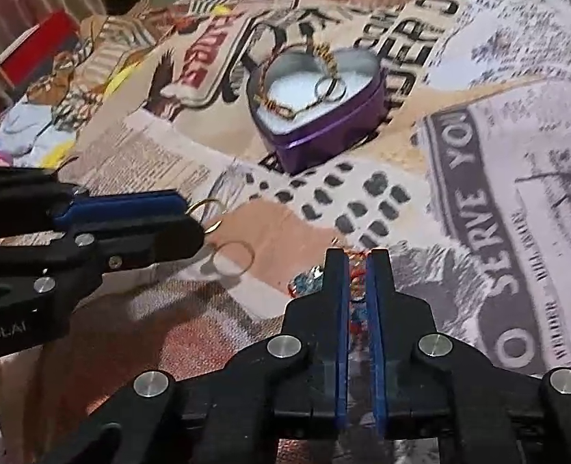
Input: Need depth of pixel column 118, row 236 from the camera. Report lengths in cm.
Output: 14.9 cm
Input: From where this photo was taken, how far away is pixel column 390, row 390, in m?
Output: 0.074 m
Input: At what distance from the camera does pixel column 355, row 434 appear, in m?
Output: 0.127 m
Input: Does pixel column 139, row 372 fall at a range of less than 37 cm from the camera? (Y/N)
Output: Y
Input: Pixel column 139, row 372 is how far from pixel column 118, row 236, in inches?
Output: 2.3 in
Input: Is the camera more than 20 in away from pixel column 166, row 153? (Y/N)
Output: N
